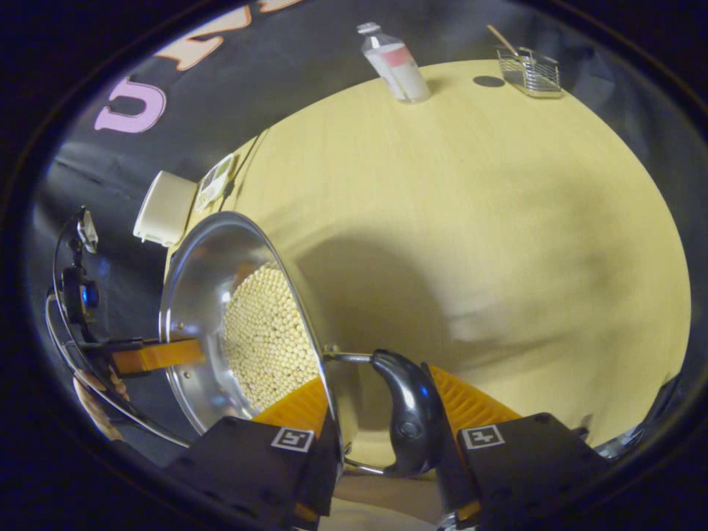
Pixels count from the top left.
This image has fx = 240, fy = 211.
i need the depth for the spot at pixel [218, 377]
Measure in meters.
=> 0.233 m
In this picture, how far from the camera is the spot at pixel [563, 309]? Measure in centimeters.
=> 14.3 cm
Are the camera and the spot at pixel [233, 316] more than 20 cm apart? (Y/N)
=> Y
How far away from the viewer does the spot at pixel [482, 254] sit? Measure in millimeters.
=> 191 mm
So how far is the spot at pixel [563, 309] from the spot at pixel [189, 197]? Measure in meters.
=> 0.838 m
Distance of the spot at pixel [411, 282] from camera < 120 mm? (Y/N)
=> N
